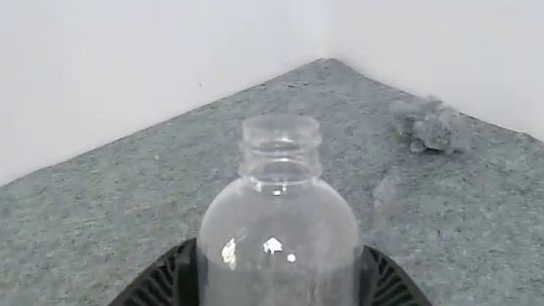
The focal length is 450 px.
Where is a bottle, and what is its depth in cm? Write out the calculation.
Location: (279, 246)
Endpoints: (197, 259), (360, 259)
Size in pixels = 360 - 197 = 163 px
True size: about 4.3 cm
Distance from the camera = focal length * true size / size in pixels = 450 * 4.3 / 163 = 11.9 cm
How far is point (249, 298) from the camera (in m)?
0.117
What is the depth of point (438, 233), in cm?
35.1
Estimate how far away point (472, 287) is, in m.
0.308
